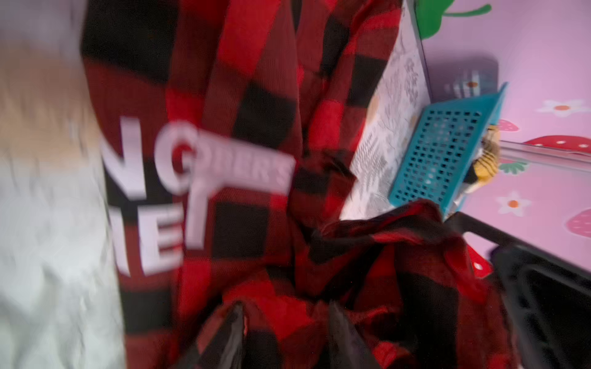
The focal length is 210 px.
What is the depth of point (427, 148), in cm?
37.8
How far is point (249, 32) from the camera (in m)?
0.120
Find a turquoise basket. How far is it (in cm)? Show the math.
Location: (454, 122)
Opposite edges: (417, 126), (473, 157)
Size in the image = √((473 - 417)² + (157 - 126)²) = 64 px
Physical size ≈ 10.7 cm
Distance = focal length × physical size / size in the image = 210 × 10.7 / 64 = 35.1 cm
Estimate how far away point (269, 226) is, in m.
0.179
